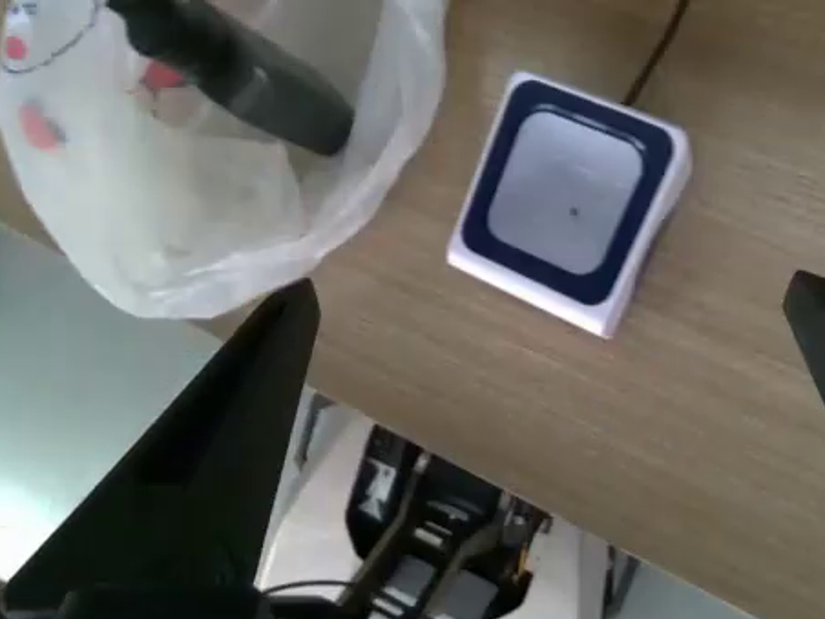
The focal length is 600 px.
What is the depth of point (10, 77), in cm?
30.8
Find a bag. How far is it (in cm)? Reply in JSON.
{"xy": [194, 201], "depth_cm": 38.9}
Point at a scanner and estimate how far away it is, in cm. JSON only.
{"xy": [570, 201], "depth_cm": 27.5}
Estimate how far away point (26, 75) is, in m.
0.309
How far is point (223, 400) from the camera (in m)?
0.089
